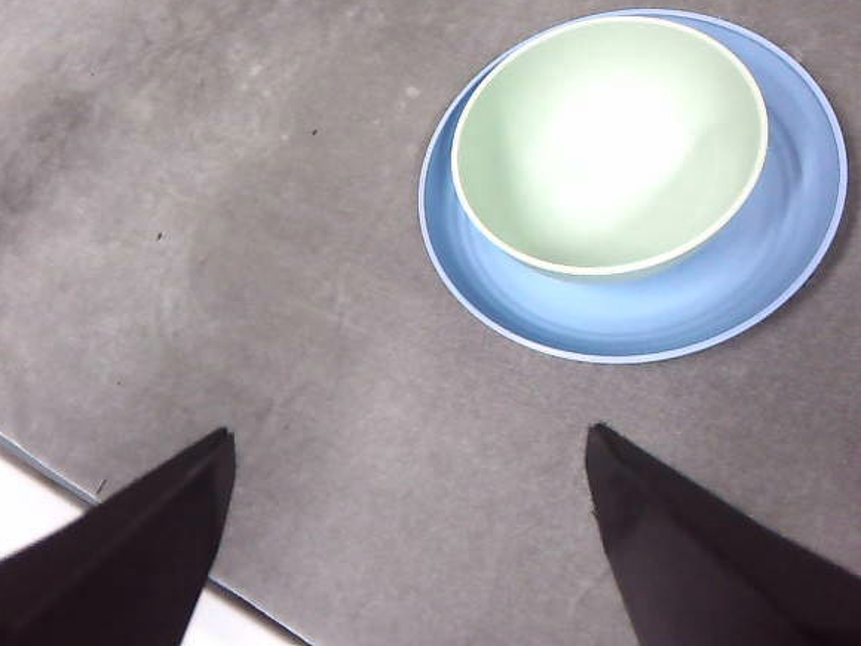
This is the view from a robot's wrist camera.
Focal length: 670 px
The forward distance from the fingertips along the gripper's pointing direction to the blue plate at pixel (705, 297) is 187 mm.
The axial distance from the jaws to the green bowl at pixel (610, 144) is 263 mm.
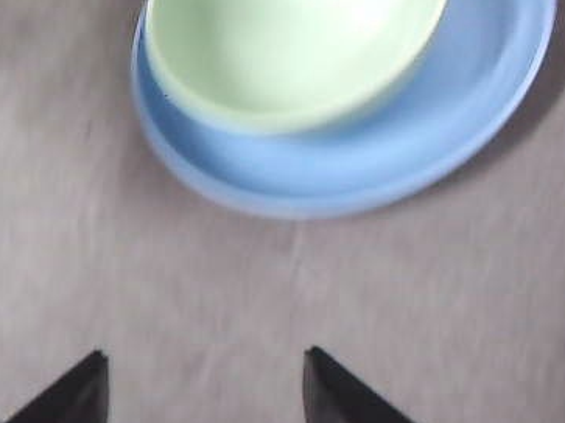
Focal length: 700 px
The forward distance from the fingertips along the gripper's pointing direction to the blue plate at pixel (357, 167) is 203 mm.
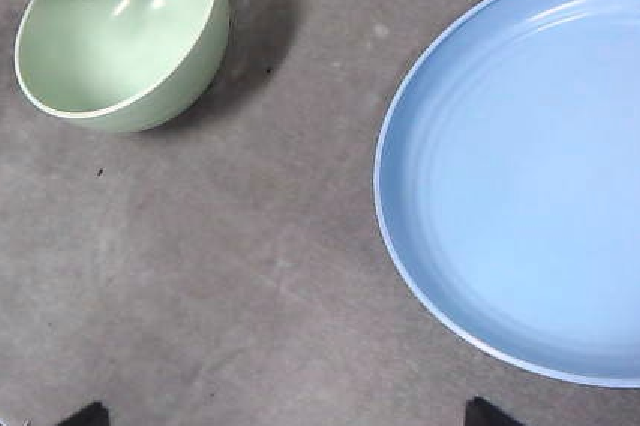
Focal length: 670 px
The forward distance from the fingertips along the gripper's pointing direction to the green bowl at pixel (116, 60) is 353 mm.
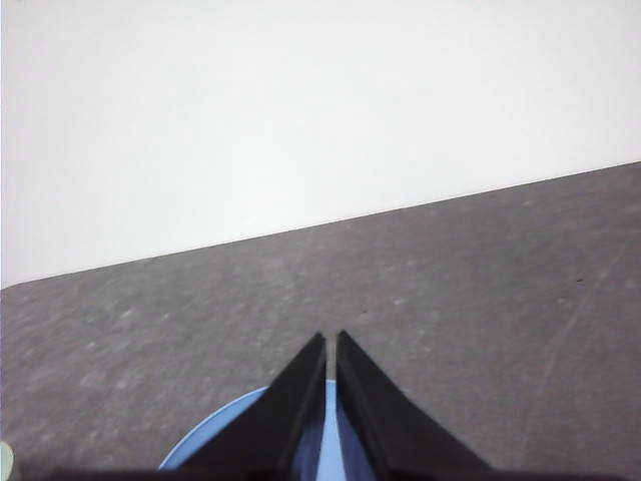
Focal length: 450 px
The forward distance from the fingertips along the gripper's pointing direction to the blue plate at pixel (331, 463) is 155 mm.
